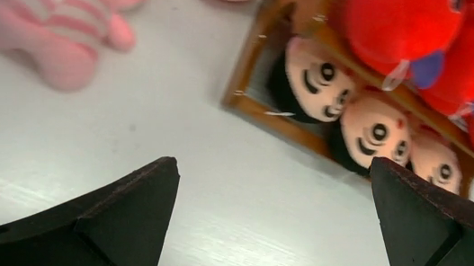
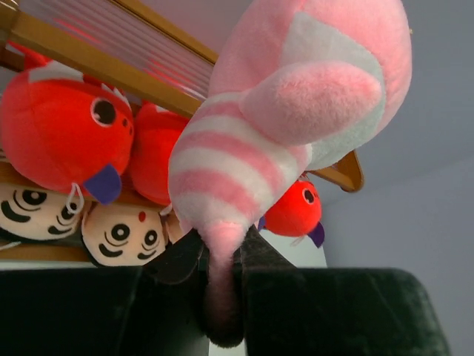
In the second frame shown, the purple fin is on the left.
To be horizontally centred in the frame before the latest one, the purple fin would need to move left.
